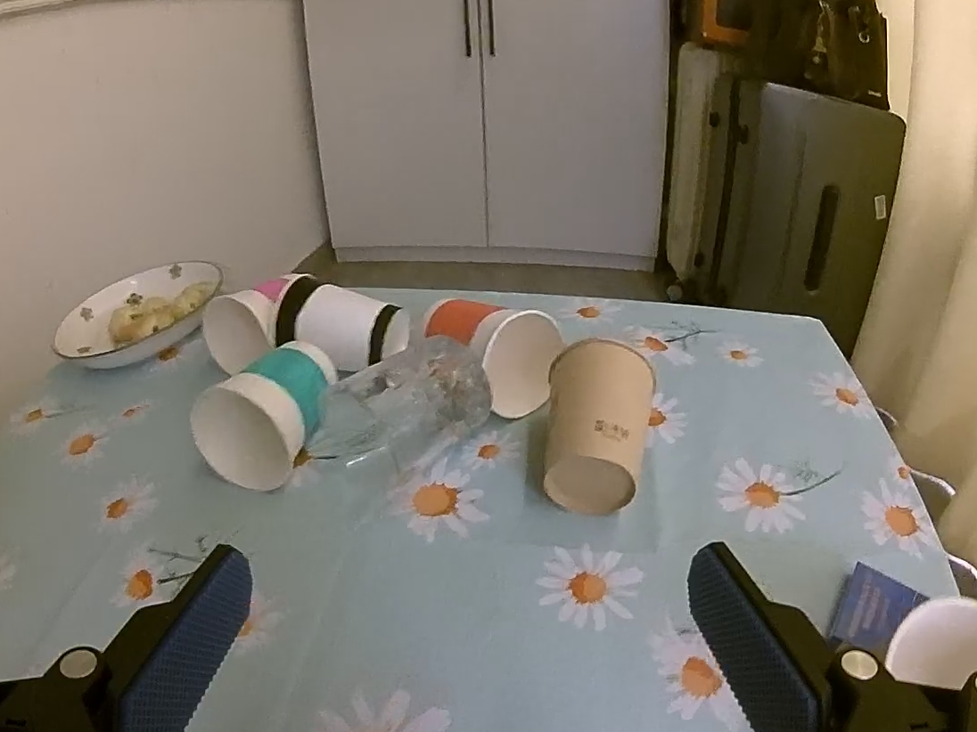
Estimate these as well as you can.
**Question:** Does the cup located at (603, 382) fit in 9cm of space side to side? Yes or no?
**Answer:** Yes.

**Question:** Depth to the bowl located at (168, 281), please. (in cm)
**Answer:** Roughly 57.4cm.

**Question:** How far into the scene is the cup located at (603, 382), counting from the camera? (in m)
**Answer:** Roughly 0.304m.

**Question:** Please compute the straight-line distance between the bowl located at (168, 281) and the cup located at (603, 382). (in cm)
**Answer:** Roughly 52.7cm.

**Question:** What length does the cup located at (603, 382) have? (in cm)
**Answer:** Roughly 10.5cm.

